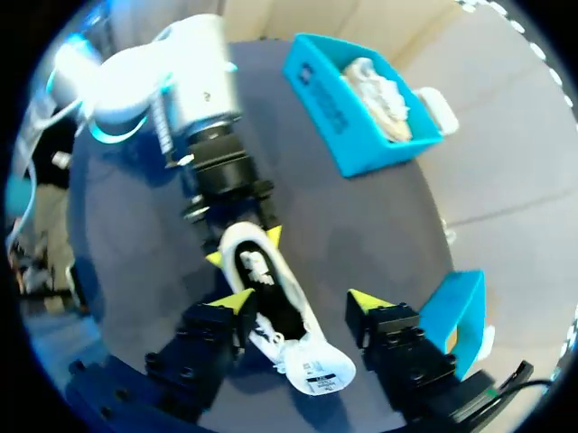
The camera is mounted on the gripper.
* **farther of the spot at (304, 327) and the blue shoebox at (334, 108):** the blue shoebox at (334, 108)
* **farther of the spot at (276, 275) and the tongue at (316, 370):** the spot at (276, 275)
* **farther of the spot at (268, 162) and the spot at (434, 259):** the spot at (434, 259)
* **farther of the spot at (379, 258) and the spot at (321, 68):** the spot at (379, 258)
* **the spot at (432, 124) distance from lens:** 38.8 cm
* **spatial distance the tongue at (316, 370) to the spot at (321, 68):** 51.6 cm
